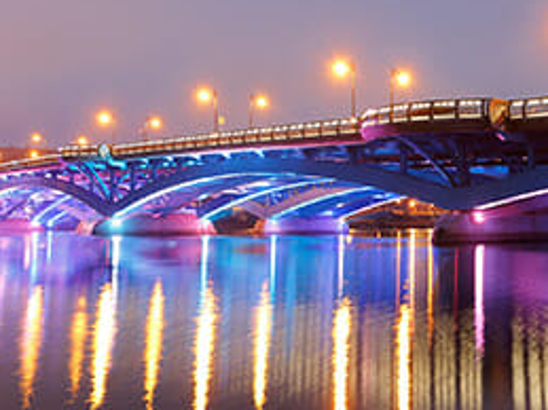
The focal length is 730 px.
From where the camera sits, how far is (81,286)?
24.0 metres

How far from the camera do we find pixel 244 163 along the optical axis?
217 ft

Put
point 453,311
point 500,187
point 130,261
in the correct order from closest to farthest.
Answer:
point 453,311
point 130,261
point 500,187

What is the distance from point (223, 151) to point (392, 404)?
57519 millimetres

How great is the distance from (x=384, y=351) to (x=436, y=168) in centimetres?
4035

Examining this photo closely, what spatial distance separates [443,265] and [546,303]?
1430cm

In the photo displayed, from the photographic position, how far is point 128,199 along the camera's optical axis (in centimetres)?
8158

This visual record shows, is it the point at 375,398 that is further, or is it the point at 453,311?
the point at 453,311

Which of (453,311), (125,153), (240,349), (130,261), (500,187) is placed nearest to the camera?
(240,349)

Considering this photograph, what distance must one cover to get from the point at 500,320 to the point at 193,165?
6061 centimetres

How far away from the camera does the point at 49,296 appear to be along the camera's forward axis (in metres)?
20.9

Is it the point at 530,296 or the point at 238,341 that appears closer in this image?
the point at 238,341

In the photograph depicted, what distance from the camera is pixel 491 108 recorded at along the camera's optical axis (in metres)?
41.5

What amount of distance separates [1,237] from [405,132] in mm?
51190

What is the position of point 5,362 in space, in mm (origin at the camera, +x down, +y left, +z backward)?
(2279, 3798, -11481)

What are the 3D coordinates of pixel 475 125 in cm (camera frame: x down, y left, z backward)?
(-482, -1217, -4261)

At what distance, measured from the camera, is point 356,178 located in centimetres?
5391

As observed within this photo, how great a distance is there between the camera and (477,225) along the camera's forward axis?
161 feet

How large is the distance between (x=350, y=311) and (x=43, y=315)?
21.7 ft

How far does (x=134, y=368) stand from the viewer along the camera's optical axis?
35.1 feet

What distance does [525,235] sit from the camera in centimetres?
5058

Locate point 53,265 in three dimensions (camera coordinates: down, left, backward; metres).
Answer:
(2.69, 9.65, -35.17)

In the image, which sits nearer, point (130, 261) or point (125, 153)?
point (130, 261)
